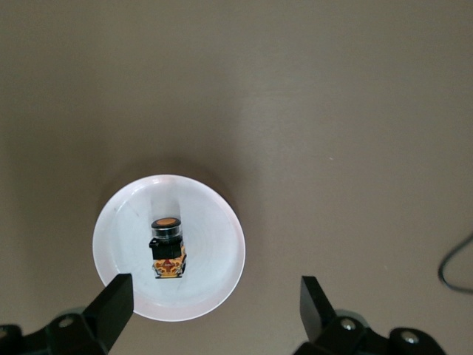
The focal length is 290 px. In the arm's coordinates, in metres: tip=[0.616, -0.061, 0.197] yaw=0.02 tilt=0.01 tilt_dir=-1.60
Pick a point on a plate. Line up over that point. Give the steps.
Plate: at (212, 233)
Going straight down, the gripper lands at: (227, 209)
Offset right in the picture ≈ -0.020 m
Offset up in the picture ≈ -0.032 m
Picture right, in the arm's axes = (cos(yaw), sin(yaw)) = (cos(0.02), sin(0.02)) = (1.000, 0.020)
Picture up, in the arm's axes = (-sin(yaw), cos(yaw)) = (-0.020, 1.000)
Move = offset right × picture right + offset up × picture up = -0.020 × (1.000, 0.020) + (-0.032) × (-0.020, 1.000) = (-0.019, -0.032) m
Goal = tip + move = (0.616, -0.061) + (-0.019, -0.032) = (0.597, -0.093) m
Distance to move = √((-0.019)² + (-0.032)²) = 0.037 m
Lined up before moving (within 0.02 m)? 0.037 ≥ 0.02, so no
